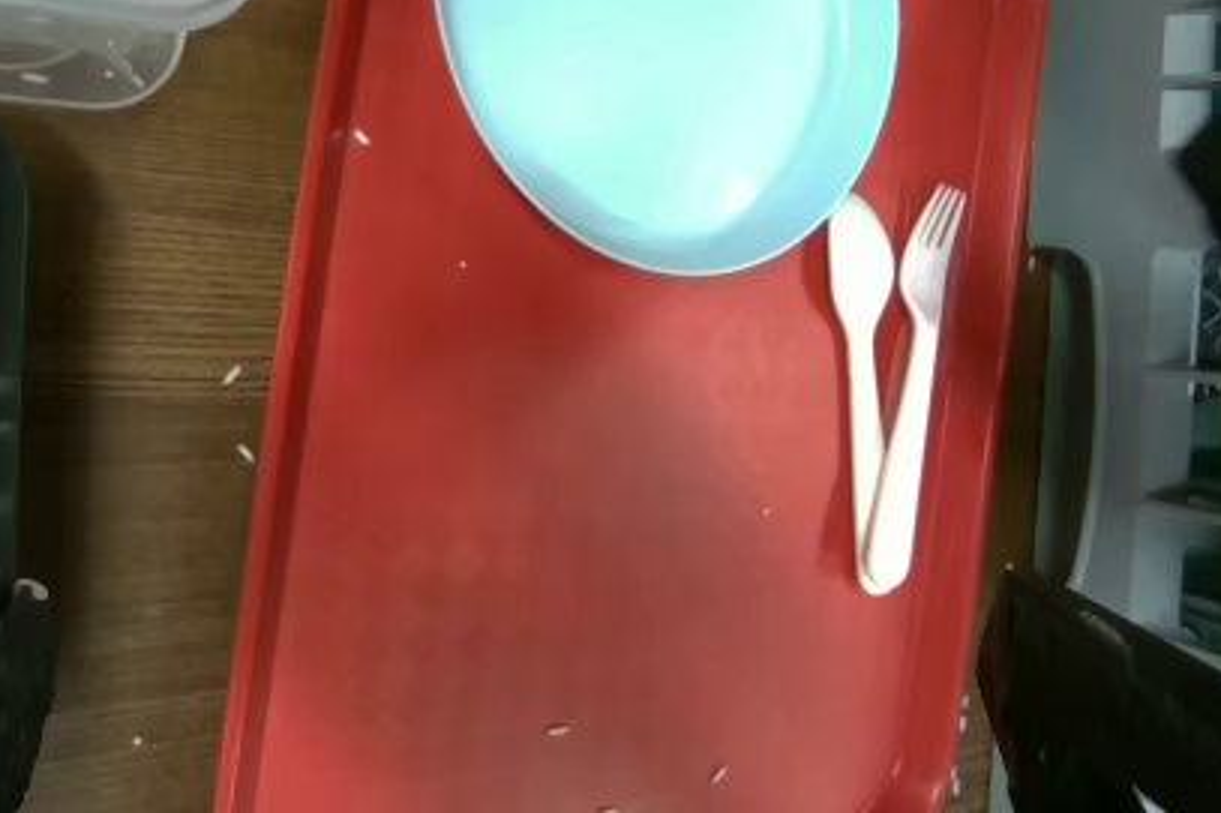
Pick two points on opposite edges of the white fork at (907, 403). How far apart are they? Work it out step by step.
True size ≈ 16.2 cm
Edges: (879, 589), (941, 186)
Size in pixels = √((941 - 879)² + (589 - 186)²) = 408 px
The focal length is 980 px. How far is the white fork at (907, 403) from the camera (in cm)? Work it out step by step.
Distance from the camera = focal length · true size / size in pixels = 980 · 16.2 / 408 = 38.9 cm
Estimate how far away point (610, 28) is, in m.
0.322
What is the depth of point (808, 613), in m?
0.372
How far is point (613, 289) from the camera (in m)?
0.328
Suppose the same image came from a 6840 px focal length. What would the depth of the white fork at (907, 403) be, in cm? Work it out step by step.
Distance from the camera = focal length · true size / size in pixels = 6840 · 16.2 / 408 = 271.6 cm
